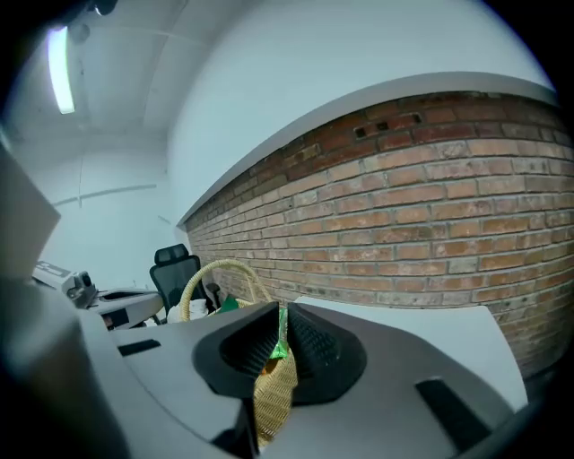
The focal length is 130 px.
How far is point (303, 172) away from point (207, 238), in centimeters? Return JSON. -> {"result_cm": 117.8}
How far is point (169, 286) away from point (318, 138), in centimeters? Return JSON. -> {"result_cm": 160.7}
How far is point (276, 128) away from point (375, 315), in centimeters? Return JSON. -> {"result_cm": 73.7}
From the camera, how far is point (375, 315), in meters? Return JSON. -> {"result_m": 0.399}
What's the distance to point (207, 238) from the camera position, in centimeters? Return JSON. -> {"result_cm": 128.0}
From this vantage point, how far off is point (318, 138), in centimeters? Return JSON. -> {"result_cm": 44.2}
